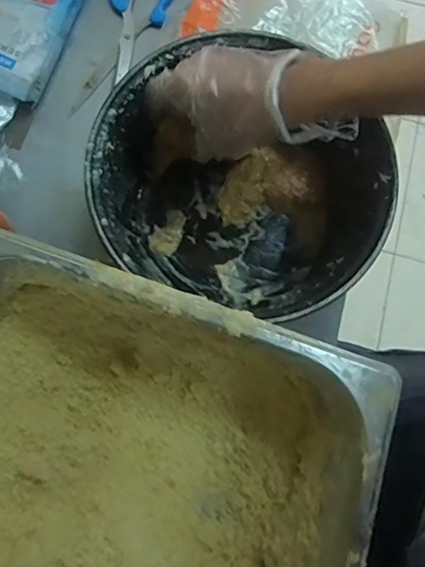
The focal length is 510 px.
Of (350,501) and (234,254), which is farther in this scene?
(234,254)

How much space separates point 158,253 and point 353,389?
22.1cm

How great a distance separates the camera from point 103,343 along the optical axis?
45.6 centimetres

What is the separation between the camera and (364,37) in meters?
0.519

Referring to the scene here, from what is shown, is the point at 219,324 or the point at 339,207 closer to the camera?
the point at 219,324

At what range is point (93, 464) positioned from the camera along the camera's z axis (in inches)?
17.61

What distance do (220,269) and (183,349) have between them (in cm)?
8.6

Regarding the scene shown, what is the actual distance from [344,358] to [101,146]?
0.236 m

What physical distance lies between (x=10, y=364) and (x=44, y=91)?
0.276 metres

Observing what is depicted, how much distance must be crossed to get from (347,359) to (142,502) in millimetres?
221

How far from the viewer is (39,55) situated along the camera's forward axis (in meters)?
0.478

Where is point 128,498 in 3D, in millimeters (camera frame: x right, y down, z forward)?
(-72, 175, 449)

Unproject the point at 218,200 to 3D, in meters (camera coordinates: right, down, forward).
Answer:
(0.006, -0.083, 0.499)

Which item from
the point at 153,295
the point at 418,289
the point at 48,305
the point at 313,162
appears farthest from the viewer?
the point at 418,289

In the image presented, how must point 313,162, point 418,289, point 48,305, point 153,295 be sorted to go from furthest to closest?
point 418,289 > point 313,162 > point 48,305 > point 153,295

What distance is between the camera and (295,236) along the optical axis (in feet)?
1.669

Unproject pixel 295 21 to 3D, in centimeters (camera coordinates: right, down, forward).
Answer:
(8.7, -27.2, 50.2)

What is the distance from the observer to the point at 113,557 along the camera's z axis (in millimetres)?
436

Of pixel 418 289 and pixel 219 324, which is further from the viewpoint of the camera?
pixel 418 289

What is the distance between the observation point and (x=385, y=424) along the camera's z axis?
353 mm

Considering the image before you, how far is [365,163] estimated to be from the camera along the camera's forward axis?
1.429 ft

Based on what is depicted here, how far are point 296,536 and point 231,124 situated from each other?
0.302m

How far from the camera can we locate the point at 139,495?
453 millimetres
